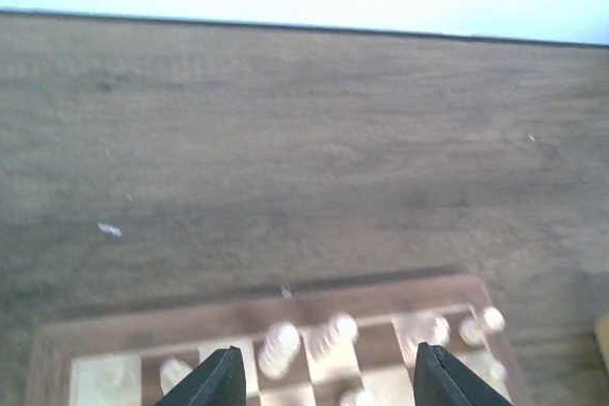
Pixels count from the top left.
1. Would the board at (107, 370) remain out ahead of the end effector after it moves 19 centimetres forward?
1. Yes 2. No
2. No
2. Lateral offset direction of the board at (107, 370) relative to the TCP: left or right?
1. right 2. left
2. left
